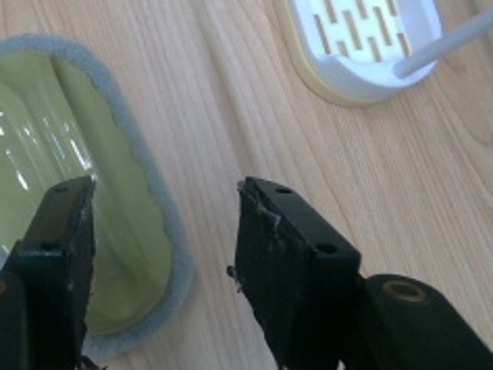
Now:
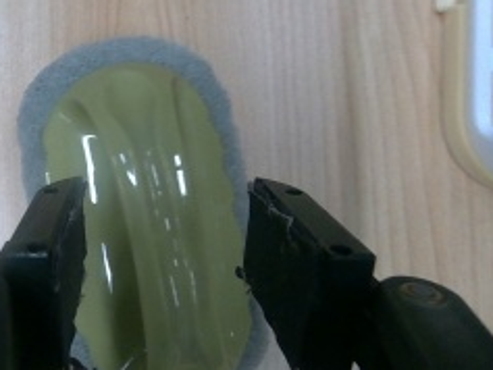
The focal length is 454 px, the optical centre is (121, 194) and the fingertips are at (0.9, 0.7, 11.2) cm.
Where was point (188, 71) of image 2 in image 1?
[68, 54]
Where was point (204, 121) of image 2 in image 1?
[91, 90]
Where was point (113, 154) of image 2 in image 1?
[18, 127]
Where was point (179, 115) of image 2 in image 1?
[65, 85]
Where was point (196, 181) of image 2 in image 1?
[95, 140]
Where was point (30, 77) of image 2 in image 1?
out of view
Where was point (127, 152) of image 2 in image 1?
[28, 123]
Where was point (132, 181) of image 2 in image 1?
[38, 150]
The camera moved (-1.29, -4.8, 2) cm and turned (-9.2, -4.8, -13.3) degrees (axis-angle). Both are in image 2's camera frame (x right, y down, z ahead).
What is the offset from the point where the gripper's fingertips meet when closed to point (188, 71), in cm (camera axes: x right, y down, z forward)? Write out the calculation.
Same point in image 1: (68, 54)
Lens distortion: small
Corrected for the turn = (68, 54) rotated by (9.2, 4.8, 13.3) degrees = (148, -34)
Disparity in y = -34 - 71 = -105 px
Pixels from centre = -34 - 194 = -228 px
Depth = (focal length * move down - pixels from centre * move ahead) / disparity = (454 * (-4.8) - (-228) * 2) / (-105) = (-2179.2 - (-456)) / (-105) = -1723.2 / (-105) = 16.4 cm
Right of the camera = (x - centre x) * depth / focal length = (188 - 121) * 16.4 / 454 = 2.4 cm
Down from the camera = (y - centre y) * depth / focal length = (71 - 194) * 16.4 / 454 = -4.4 cm
Offset = (right, down, depth) - fingertips = (2.4, -4.4, 16.4) - (0.9, 0.7, 11.2) = (1.5, -5.1, 5.2) cm
Between the fingers? no
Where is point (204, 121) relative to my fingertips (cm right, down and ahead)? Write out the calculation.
Same point in image 1: (91, 90)
Lens distortion: small
Corrected for the turn = (91, 90) rotated by (9.2, 4.8, 13.3) degrees = (163, 10)
Disparity in y = 10 - 121 = -111 px
Pixels from centre = 10 - 194 = -184 px
Depth = (focal length * move down - pixels from centre * move ahead) / disparity = (454 * (-4.8) - (-184) * 2) / (-111) = (-2179.2 - (-368)) / (-111) = -1811.2 / (-111) = 16.3 cm
Right of the camera = (x - centre x) * depth / focal length = (204 - 121) * 16.3 / 454 = 3.0 cm
Down from the camera = (y - centre y) * depth / focal length = (121 - 194) * 16.3 / 454 = -2.6 cm
Offset = (right, down, depth) - fingertips = (3.0, -2.6, 16.3) - (0.9, 0.7, 11.2) = (2.1, -3.3, 5.1) cm
Between the fingers? no
